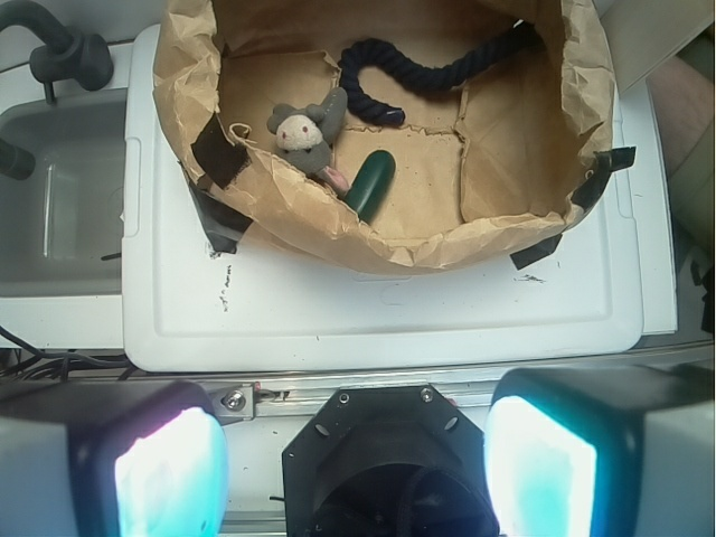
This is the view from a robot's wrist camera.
i need the depth for the gray animal at 305,129
(in m) Digits only. 0.248
The gray animal at 305,129 and the spot at pixel 591,189: distance in m? Digits only. 0.173
Is the spot at pixel 329,254 or the spot at pixel 559,348 the nearer one? spot at pixel 329,254
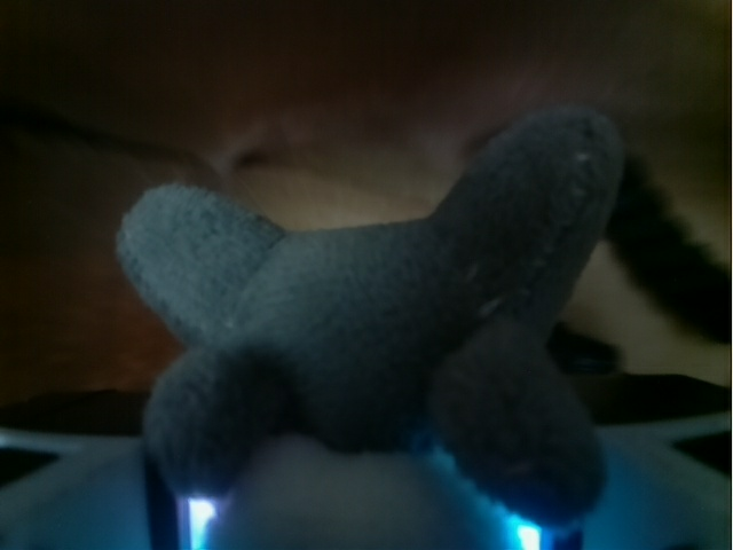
i need the depth for the spot at pixel 665,108
(in m) Digits only. 0.090
The spot at pixel 660,303 and the spot at pixel 640,351: distance in m? Digits only. 0.017
